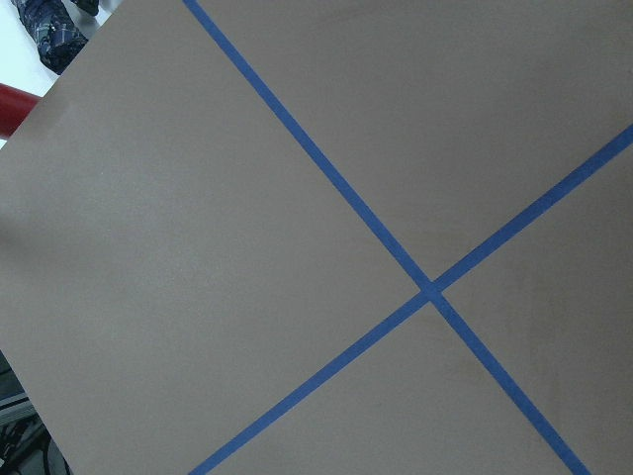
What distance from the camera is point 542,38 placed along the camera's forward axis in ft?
1.106

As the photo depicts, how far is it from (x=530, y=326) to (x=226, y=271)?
0.254 metres

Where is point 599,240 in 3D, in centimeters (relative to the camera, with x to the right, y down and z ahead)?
(20.0, 0.1, 32.5)

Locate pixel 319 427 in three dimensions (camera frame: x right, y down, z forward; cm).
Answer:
(0.2, 15.8, 38.9)

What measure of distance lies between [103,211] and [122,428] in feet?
0.707

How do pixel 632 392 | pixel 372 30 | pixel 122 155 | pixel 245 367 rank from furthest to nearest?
pixel 122 155
pixel 245 367
pixel 372 30
pixel 632 392

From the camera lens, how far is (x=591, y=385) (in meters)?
0.326

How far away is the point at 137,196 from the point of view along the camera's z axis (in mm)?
447

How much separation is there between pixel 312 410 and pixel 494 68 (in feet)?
1.016

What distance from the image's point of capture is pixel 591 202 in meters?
0.327

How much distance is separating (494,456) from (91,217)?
16.65 inches

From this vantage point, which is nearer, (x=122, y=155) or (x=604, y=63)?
(x=604, y=63)

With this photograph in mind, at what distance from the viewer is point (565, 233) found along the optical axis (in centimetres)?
33.2

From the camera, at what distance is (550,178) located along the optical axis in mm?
335

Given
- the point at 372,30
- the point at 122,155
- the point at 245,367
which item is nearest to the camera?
the point at 372,30

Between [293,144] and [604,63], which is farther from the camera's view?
[293,144]

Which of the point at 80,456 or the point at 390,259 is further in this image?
the point at 80,456

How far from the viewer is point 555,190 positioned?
33.4 cm

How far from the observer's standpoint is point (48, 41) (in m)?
0.542

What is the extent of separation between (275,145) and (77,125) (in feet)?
0.731

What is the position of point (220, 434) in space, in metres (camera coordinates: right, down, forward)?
(-0.088, 0.177, 0.418)

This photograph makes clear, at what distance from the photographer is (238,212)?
413 mm

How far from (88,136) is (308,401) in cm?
33.9
